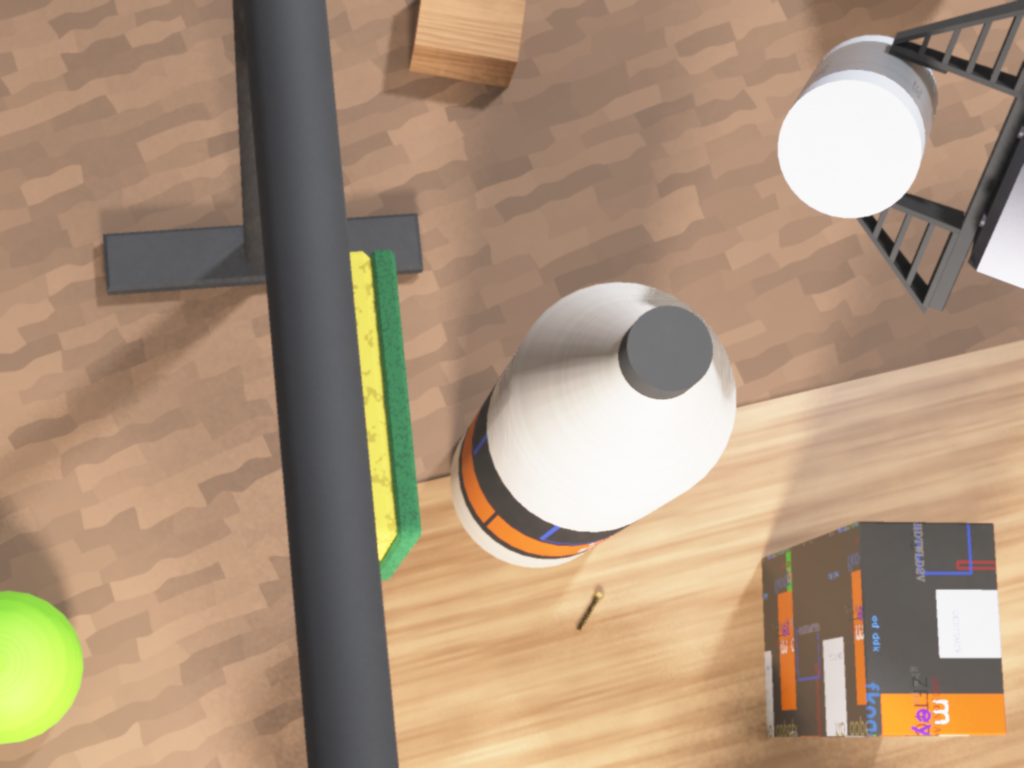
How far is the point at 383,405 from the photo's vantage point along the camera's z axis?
1.430 ft

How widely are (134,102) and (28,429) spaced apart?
0.589ft

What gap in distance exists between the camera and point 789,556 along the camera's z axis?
0.858 metres

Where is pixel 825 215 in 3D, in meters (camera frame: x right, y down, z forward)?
(0.170, -0.092, 0.953)

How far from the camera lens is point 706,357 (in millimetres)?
599

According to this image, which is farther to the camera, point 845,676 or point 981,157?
point 981,157

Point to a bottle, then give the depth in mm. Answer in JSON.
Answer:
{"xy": [858, 129], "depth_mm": 582}

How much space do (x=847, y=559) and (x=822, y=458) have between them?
0.517 ft

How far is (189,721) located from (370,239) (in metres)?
0.257

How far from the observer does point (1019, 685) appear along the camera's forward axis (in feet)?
2.994

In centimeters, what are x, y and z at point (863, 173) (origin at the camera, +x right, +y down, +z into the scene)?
(11.8, -7.0, 58.7)

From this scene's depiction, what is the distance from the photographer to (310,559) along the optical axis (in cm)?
39.7

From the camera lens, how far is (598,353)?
24.71 inches

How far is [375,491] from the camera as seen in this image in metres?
0.430

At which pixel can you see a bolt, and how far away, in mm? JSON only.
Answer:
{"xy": [590, 610], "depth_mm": 887}

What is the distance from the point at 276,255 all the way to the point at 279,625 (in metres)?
0.485

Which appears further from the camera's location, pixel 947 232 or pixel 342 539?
pixel 947 232

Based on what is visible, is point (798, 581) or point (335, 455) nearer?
point (335, 455)

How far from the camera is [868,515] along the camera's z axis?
3.019 ft
